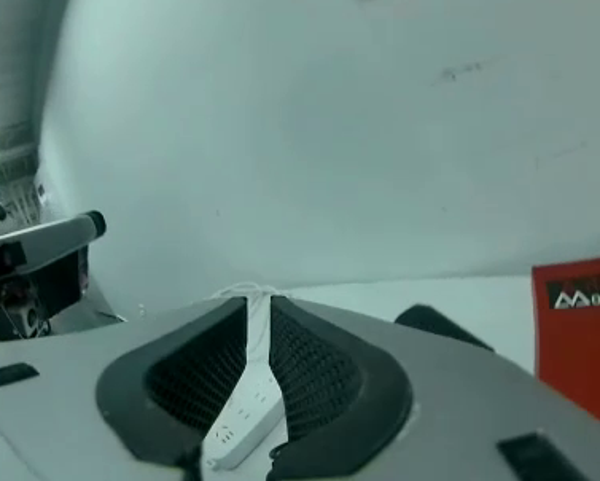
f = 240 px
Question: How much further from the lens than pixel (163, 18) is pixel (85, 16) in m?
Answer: 0.077 meters

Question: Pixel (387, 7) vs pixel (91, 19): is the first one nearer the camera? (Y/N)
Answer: Y

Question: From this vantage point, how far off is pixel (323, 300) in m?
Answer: 0.507 meters

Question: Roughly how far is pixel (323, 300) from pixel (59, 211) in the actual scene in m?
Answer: 2.675 meters

